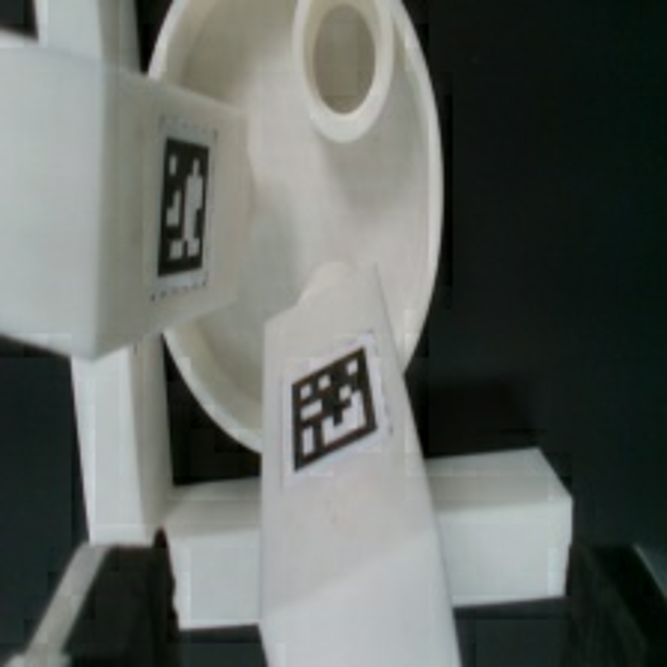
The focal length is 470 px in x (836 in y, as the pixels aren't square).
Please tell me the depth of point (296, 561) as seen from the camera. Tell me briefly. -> Point (296, 561) appears at a camera distance of 9.4 cm.
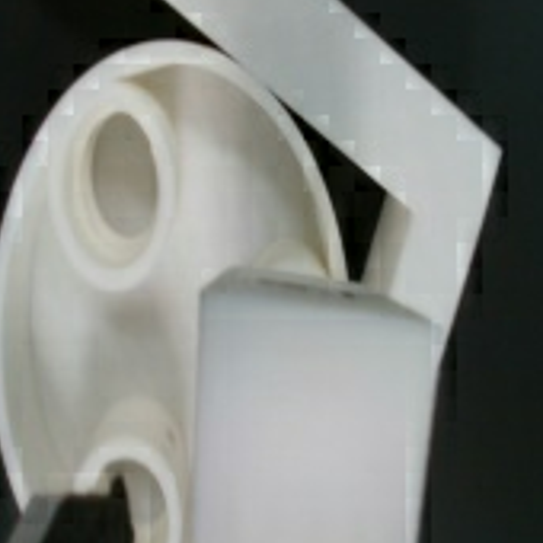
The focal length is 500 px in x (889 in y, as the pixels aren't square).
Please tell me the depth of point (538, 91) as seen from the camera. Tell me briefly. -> Point (538, 91) appears at a camera distance of 17.4 cm.
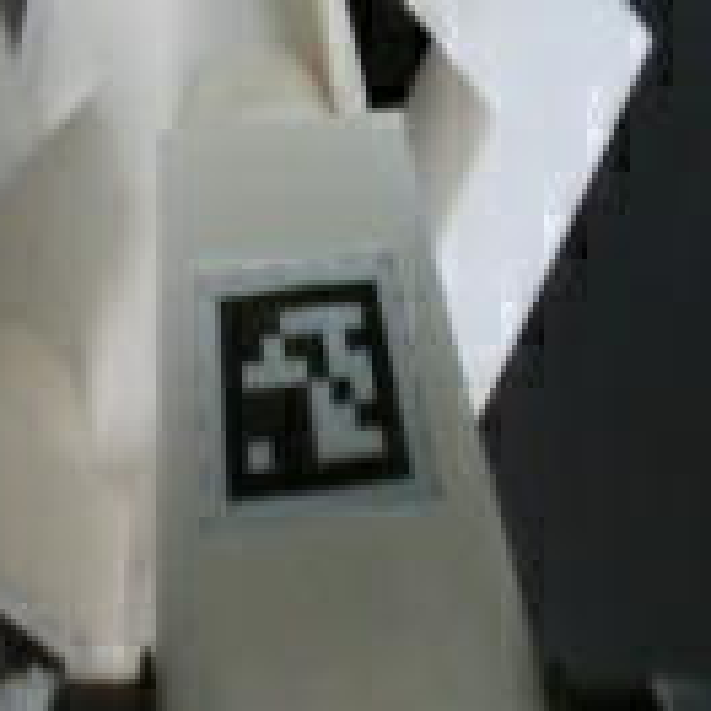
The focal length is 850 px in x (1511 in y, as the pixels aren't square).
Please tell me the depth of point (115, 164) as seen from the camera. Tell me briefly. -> Point (115, 164) appears at a camera distance of 15.2 cm.
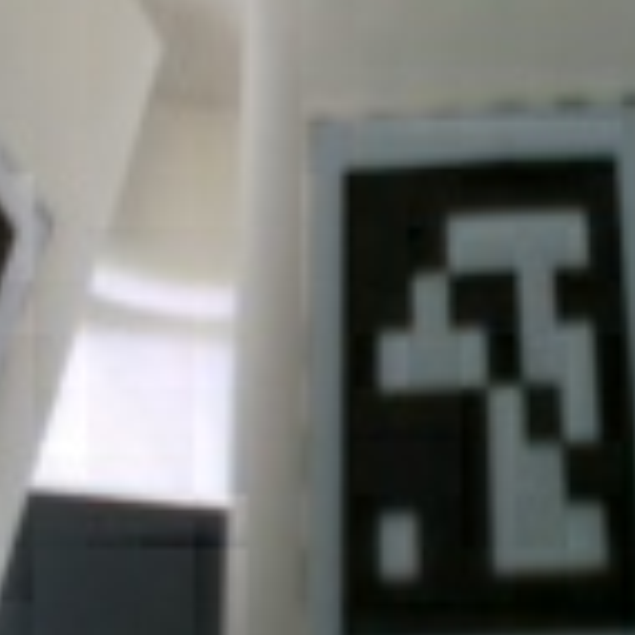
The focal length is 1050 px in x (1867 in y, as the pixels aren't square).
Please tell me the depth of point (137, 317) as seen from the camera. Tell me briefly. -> Point (137, 317) appears at a camera distance of 13.9 cm.
